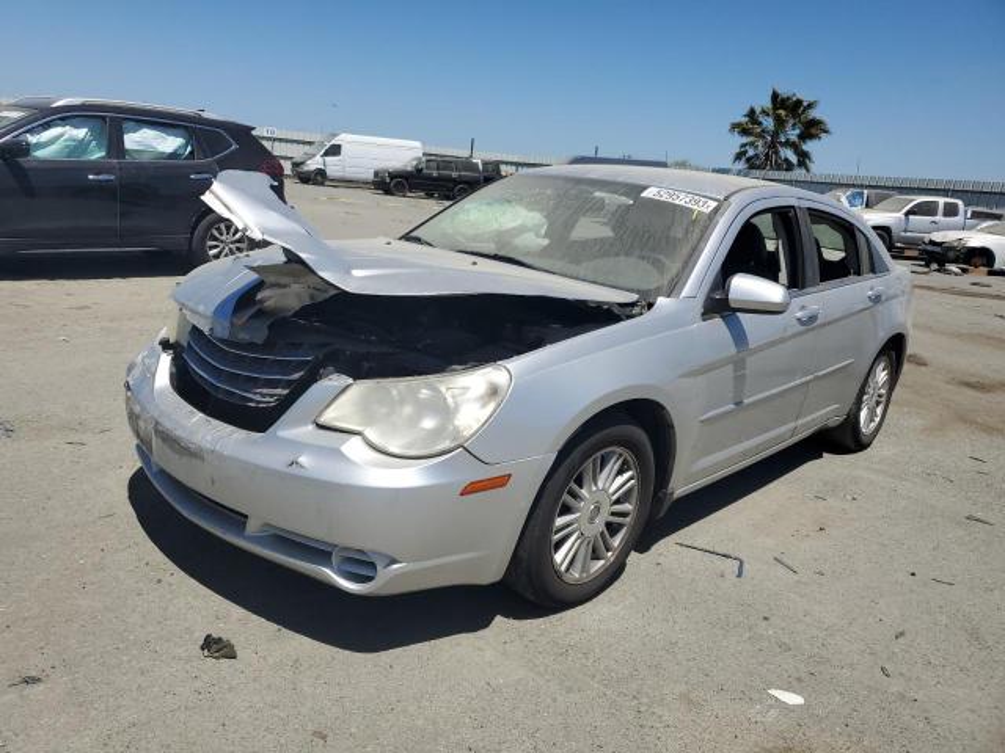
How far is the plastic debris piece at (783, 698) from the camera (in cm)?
297.7
